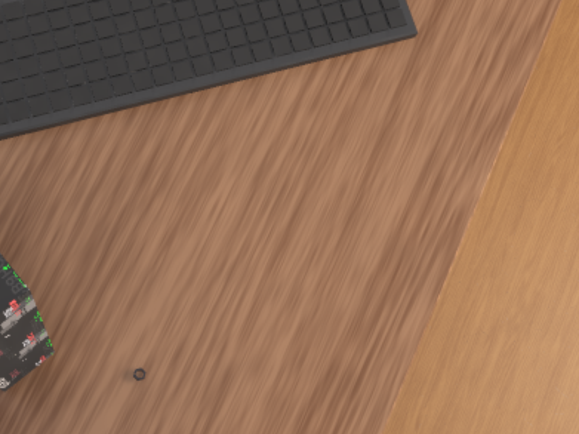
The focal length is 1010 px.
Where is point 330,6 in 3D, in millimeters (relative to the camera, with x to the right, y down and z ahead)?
(38, -196, 952)

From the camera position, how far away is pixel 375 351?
2.937 feet

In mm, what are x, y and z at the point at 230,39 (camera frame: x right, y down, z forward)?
(-54, -163, 926)

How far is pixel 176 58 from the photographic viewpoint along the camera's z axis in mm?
913

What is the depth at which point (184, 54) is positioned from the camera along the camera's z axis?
915mm

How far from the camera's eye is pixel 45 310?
0.852 m

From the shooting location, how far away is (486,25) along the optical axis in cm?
99.4

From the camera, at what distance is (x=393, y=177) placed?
36.97 inches

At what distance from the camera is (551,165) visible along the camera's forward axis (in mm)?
1728

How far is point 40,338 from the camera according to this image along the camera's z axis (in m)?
0.728

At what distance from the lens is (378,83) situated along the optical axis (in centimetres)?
96.0

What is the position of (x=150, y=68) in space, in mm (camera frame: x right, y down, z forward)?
(-126, -134, 909)
